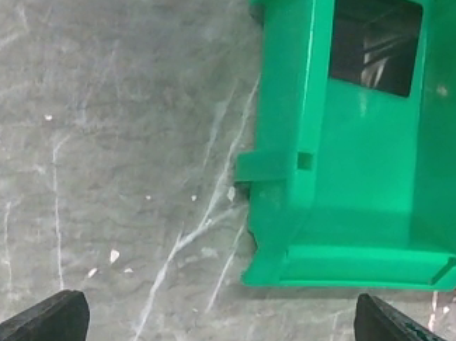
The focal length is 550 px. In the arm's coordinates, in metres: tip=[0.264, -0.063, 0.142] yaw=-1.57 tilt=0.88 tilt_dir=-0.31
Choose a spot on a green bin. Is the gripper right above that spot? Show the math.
Green bin: at (387, 173)
Where the gripper would land: (156, 265)
Error right in the picture: about 0.132 m
Error up in the picture: about 0.049 m
Picture right, in the arm's axes = (cos(yaw), sin(yaw)) = (cos(-1.57), sin(-1.57)) = (0.001, -1.000)
Picture up, in the arm's axes = (-sin(yaw), cos(yaw)) = (1.000, 0.001)
Move = error right * picture right + error up * picture up = 0.132 * (0.001, -1.000) + 0.049 * (1.000, 0.001) = (0.049, -0.132) m
Goal = tip + move = (0.264, -0.063) + (0.049, -0.132) = (0.313, -0.195) m
Length of the move = sqrt(0.049^2 + (-0.132)^2) = 0.141 m
Lined up (within 0.02 m)? 0.141 >= 0.02, so no
